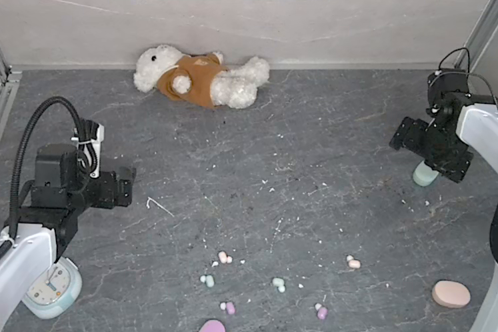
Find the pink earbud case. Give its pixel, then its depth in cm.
(446, 293), 85.6 cm
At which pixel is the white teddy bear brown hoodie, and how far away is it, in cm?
(203, 77), 109.2 cm
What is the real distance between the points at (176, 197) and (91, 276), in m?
0.223
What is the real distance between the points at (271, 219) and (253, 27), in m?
0.467
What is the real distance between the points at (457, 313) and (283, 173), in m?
0.403
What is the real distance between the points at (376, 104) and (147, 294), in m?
0.678
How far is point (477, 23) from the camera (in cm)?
117.6
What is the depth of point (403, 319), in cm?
84.9
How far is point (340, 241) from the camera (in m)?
0.942
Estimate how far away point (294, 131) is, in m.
1.110
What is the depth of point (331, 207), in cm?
98.6
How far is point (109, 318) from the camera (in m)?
0.847
